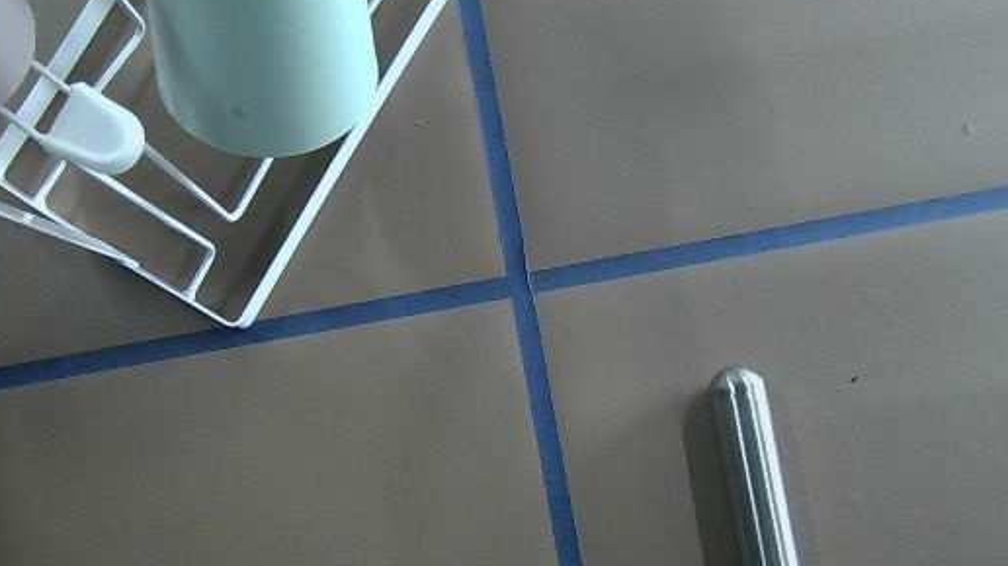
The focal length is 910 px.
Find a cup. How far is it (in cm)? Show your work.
Pixel: (258, 8)
Opposite edges: (153, 40), (369, 14)
Span in pixels = √((369 − 153)² + (40 − 14)²) = 218 px
Real span ≈ 6.8 cm
Distance from the camera = focal length × real span ÷ span in pixels = 910 × 6.8 ÷ 218 = 28.4 cm
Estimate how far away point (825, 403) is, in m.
0.397
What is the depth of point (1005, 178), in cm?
39.9
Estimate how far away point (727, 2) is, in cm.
40.2
